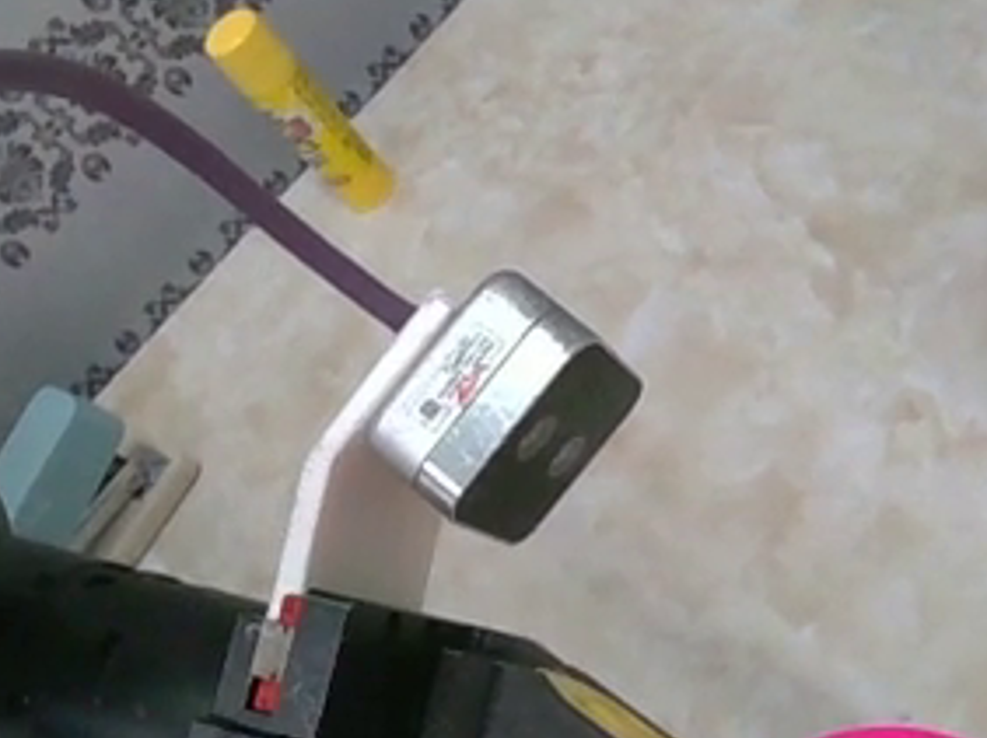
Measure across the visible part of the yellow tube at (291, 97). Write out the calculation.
Actual size ≈ 10.5 cm
Edges: (220, 20), (384, 198)
Apparent size = sqrt((384 - 220)^2 + (198 - 20)^2) = 242 px
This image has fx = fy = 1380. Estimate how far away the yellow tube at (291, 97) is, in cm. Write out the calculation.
Depth = focal length * actual size / apparent size = 1380 * 10.5 / 242 = 59.9 cm
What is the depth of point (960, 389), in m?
0.464
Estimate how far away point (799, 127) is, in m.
0.552
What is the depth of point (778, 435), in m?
0.487
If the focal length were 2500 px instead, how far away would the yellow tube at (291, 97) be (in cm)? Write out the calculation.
Depth = focal length * actual size / apparent size = 2500 * 10.5 / 242 = 108.5 cm
